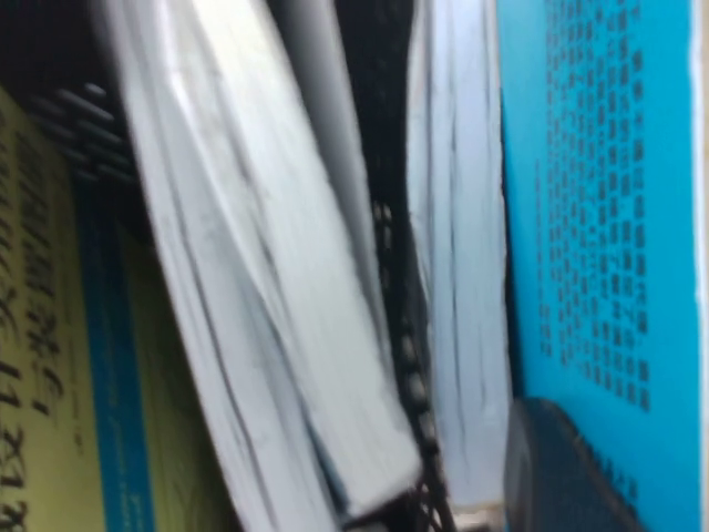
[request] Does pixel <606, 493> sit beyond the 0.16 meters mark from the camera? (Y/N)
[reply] N
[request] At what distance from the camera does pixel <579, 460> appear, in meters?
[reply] 0.087 meters
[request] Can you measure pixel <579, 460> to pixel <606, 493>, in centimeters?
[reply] 0.8 centimeters
